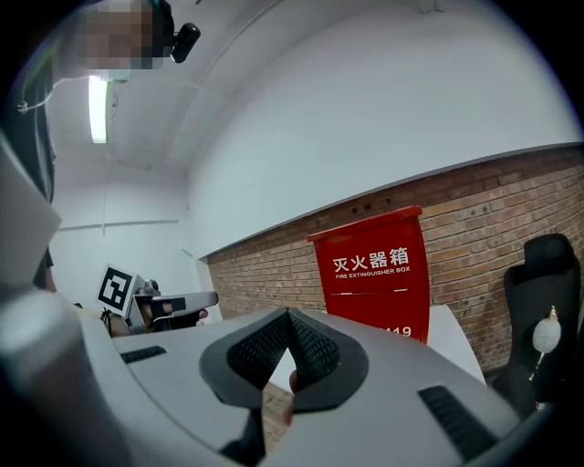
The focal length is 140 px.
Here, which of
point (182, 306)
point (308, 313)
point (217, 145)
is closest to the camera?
point (308, 313)

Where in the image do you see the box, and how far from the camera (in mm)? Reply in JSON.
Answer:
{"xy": [376, 274], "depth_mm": 359}

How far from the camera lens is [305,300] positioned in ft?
3.345

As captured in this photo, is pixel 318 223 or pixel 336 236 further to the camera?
pixel 318 223

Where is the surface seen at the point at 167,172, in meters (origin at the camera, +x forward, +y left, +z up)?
(1.973, 2.299, 1.281)

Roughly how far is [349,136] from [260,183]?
68.8cm

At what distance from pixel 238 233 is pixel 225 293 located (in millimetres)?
1149

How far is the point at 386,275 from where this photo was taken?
34.1 cm

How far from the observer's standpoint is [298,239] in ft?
3.342

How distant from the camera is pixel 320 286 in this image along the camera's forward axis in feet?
3.063

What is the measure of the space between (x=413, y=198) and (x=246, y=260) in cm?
147.5

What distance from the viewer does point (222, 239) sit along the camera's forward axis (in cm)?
145.0

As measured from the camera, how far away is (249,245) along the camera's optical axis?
1.387 metres

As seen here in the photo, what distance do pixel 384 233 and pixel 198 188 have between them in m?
2.363

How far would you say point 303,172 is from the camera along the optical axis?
0.780 metres

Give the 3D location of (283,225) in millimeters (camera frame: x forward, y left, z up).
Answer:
(1094, 40, 113)

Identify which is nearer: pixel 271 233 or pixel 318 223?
pixel 318 223

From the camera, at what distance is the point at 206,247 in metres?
1.760
